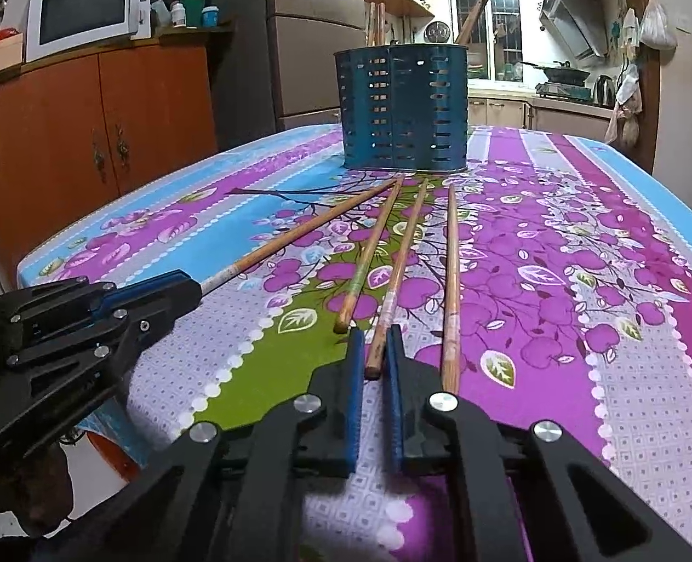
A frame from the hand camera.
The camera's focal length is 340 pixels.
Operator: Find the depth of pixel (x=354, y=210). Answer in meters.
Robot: 0.264 meters
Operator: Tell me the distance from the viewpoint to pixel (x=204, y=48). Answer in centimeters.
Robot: 85.9 centimeters
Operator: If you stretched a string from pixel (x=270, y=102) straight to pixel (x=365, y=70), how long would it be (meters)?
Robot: 0.789 meters
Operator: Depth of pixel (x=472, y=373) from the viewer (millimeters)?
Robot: 116 millimeters
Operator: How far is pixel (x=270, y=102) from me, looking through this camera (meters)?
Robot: 0.956 meters
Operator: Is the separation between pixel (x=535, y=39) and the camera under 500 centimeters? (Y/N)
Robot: Y
